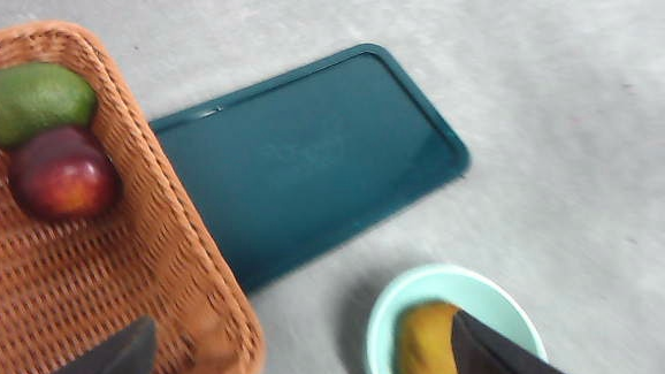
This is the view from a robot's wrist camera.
fingertips to the avocado at (x=30, y=102) along approach axis (centimetres)	23.5
jaw tip to the teal plate at (x=308, y=163) distance (centimetres)	31.8
L/R of the avocado at (x=30, y=102) w.r.t. gripper	left
Cam view up-or-down from the tool axis for the avocado at (x=30, y=102)	up
